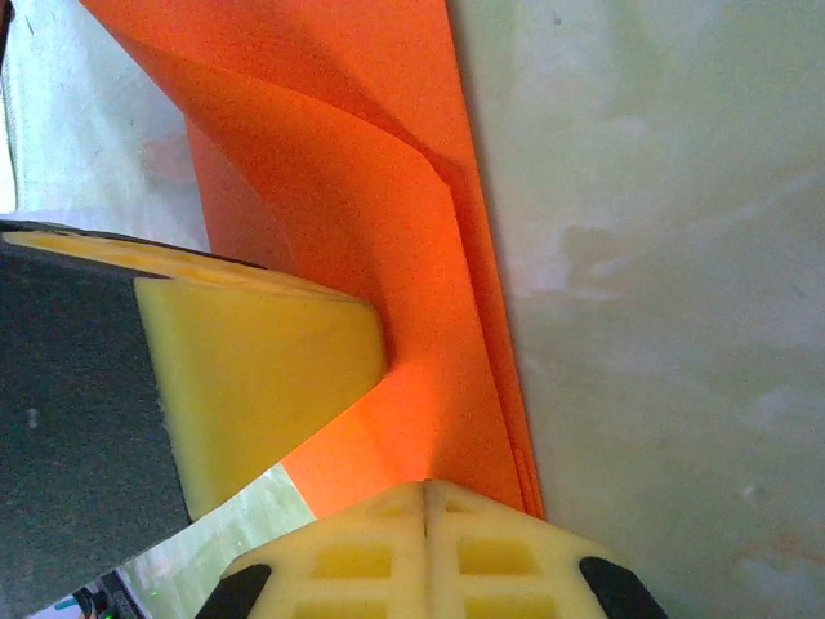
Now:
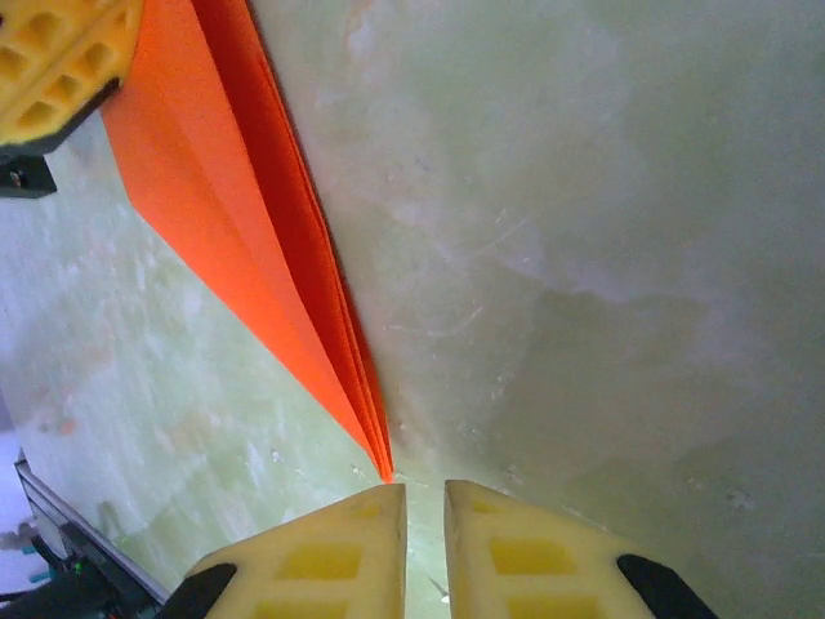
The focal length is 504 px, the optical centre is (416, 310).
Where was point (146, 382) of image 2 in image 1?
[227, 549]
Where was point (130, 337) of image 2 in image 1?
hidden
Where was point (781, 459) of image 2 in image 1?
out of view
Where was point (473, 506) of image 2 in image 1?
on the gripper
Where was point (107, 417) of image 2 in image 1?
hidden
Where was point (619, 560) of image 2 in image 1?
on the gripper
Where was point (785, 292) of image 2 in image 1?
out of view
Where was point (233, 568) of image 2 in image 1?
on the gripper
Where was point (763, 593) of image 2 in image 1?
out of view
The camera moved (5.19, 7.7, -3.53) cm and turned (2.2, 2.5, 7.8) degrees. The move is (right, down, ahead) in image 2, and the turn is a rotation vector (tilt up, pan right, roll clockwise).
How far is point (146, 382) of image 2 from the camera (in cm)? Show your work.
In image 1: (227, 549)
Lens distortion: small
Without the rotation = (227, 549) rotated by (-2.2, -2.5, -7.8) degrees = (234, 603)
Shift in y = 603 - 382 = 221 px
Pixels from centre = 603 - 310 = 293 px
Depth = (focal length * move down - pixels from centre * move ahead) / shift = (504 * 7.7 - 293 * (-3.53)) / 221 = (3880.8 - (-1034.29)) / 221 = 4915.09 / 221 = 22.2 cm
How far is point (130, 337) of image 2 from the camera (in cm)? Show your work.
In image 1: hidden, so can't triangulate
Depth by eye: about 21.6 cm
